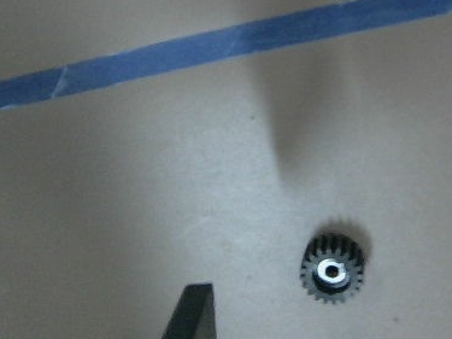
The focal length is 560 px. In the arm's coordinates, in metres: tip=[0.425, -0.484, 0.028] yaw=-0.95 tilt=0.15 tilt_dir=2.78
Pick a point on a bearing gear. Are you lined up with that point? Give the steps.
Bearing gear: pixel (333, 272)
Spot straight below the gripper: (349, 256)
Error right in the picture ≈ -0.005 m
Error up in the picture ≈ -0.007 m
Picture right, in the arm's axes = (cos(yaw), sin(yaw)) = (cos(-0.95), sin(-0.95)) = (0.582, -0.813)
Picture up, in the arm's axes = (-sin(yaw), cos(yaw)) = (0.813, 0.582)
Move = error right * picture right + error up * picture up = -0.005 * (0.582, -0.813) + (-0.007) * (0.813, 0.582) = (-0.009, 0.000) m
Target = tip + move = (0.425, -0.484) + (-0.009, 0.000) = (0.416, -0.484) m
Distance to move = sqrt((-0.009)^2 + 0.000^2) = 0.009 m
Lined up (within 0.02 m)? 0.009 < 0.02, so yes
